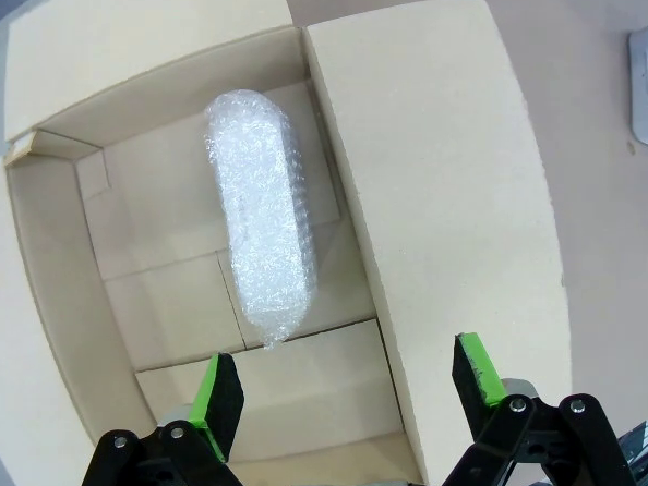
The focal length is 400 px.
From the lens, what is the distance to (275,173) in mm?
255

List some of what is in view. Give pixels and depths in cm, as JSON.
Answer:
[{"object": "box floor", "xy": [168, 291], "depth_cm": 34.4}]

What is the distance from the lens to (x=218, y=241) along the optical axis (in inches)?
13.30

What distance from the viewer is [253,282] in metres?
0.265

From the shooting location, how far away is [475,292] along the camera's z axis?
0.767 ft

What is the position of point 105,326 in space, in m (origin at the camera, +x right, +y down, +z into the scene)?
(-0.206, 0.079, 0.328)

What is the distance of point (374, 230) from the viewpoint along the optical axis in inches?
9.17

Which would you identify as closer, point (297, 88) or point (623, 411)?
point (297, 88)

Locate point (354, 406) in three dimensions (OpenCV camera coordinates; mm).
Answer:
(29, 155, 352)

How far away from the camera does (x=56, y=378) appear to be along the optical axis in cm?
24.7

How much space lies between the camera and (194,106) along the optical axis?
0.308m

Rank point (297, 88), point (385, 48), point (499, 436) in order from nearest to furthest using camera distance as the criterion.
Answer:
point (499, 436) → point (385, 48) → point (297, 88)

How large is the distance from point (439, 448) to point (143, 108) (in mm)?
340

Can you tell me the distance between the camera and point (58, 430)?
249 millimetres

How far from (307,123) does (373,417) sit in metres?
0.278

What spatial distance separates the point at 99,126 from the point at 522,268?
334mm

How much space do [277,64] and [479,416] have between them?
26.5 cm

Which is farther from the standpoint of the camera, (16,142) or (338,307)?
(338,307)
